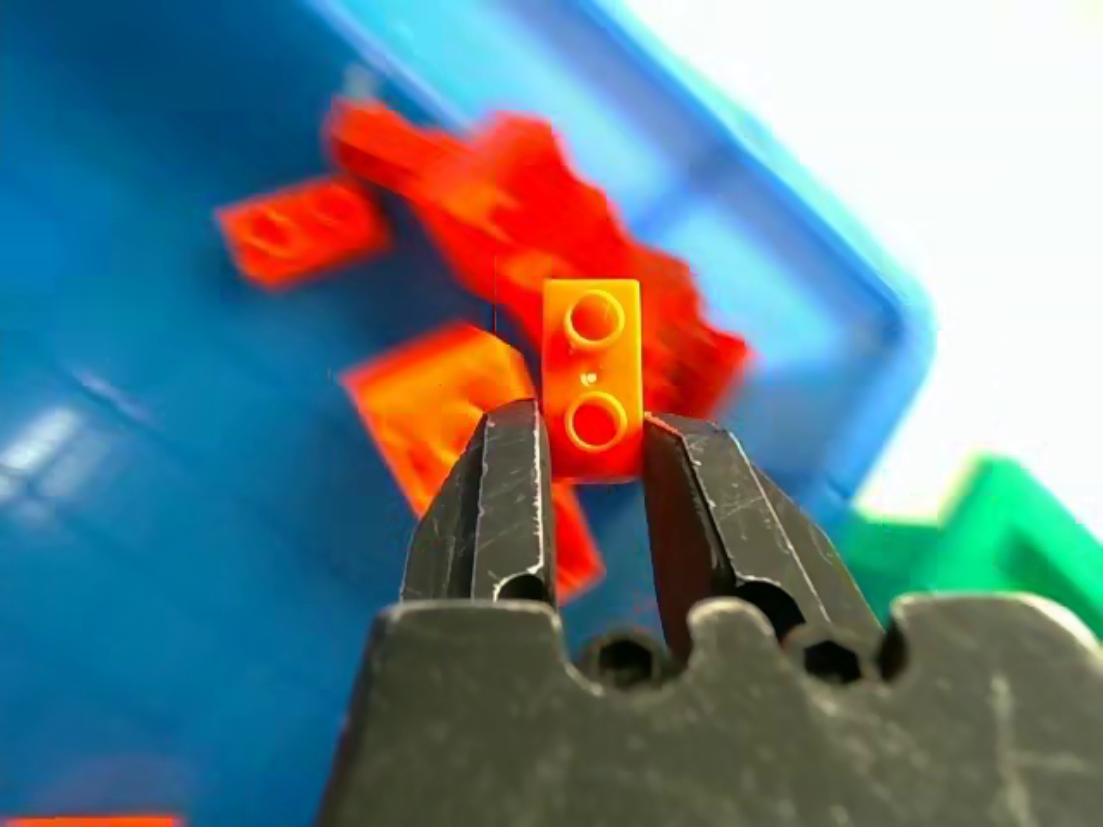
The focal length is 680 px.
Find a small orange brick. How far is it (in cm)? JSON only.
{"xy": [590, 366], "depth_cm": 11.0}
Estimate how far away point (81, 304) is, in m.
0.149
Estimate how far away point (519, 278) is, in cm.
14.4
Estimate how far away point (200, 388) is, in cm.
15.3
